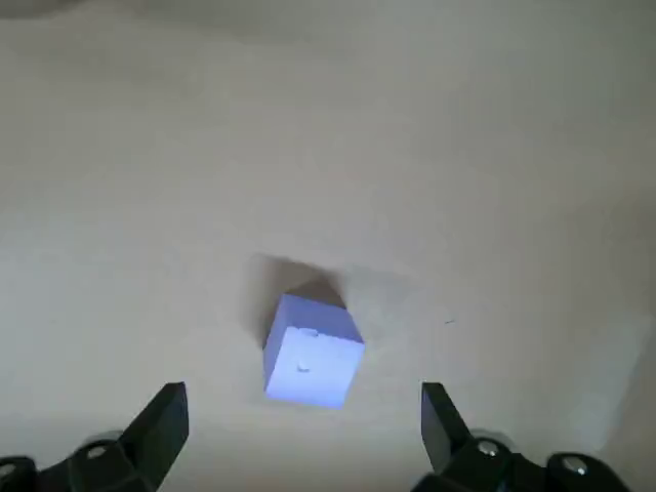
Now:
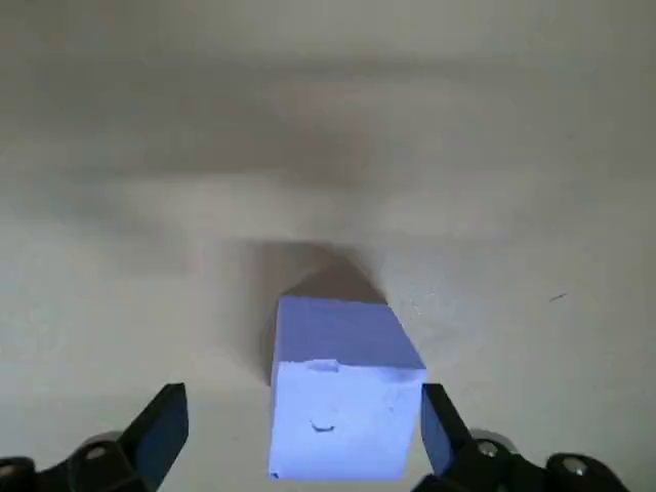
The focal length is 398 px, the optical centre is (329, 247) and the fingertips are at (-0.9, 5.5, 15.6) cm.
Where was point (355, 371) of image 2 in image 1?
[326, 338]
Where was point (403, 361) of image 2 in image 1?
[353, 337]
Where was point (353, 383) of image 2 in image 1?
[324, 345]
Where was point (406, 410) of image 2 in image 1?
[351, 365]
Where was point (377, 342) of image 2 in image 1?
[340, 327]
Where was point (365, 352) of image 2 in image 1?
[332, 329]
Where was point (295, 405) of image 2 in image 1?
[293, 351]
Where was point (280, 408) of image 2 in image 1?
[281, 355]
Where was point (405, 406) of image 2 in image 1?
[351, 363]
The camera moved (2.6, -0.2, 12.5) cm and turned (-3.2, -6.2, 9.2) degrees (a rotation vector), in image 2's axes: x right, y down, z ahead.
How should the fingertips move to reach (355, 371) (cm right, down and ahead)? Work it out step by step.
In image 1: (326, 338)
Lens distortion: small
Without the rotation = (326, 338) rotated by (3.2, 6.2, -9.2) degrees = (382, 311)
Disparity in y = 311 − 371 = -60 px
Pixels from centre = 311 − 247 = 64 px
Depth = (focal length × move down − pixels from centre × move ahead) ÷ disparity = (398 × (-0.2) − 64 × 12.5) ÷ (-60) = (-79.6 − 800) ÷ (-60) = -879.6 ÷ (-60) = 14.7 cm
Right of the camera = (x − centre x) × depth ÷ focal length = (355 − 329) × 14.7 ÷ 398 = 1.0 cm
Down from the camera = (y − centre y) × depth ÷ focal length = (371 − 247) × 14.7 ÷ 398 = 4.6 cm
From the fingertips = (right, down, depth) − fingertips = (1.0, 4.6, 14.7) − (-0.9, 5.5, 15.6) = (1.9, -0.9, -0.9) cm
Would closing now pinch that exact spot? yes
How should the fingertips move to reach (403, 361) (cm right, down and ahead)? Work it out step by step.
In image 1: (353, 337)
Lens distortion: small
Without the rotation = (353, 337) rotated by (3.2, 6.2, -9.2) degrees = (408, 307)
Disparity in y = 307 − 361 = -54 px
Pixels from centre = 307 − 247 = 60 px
Depth = (focal length × move down − pixels from centre × move ahead) ÷ disparity = (398 × (-0.2) − 60 × 12.5) ÷ (-54) = (-79.6 − 750) ÷ (-54) = -829.6 ÷ (-54) = 15.4 cm
Right of the camera = (x − centre x) × depth ÷ focal length = (403 − 329) × 15.4 ÷ 398 = 2.9 cm
Down from the camera = (y − centre y) × depth ÷ focal length = (361 − 247) × 15.4 ÷ 398 = 4.4 cm
From the fingertips = (right, down, depth) − fingertips = (2.9, 4.4, 15.4) − (-0.9, 5.5, 15.6) = (3.8, -1.1, -0.2) cm
Would closing now pinch that exact spot? maybe
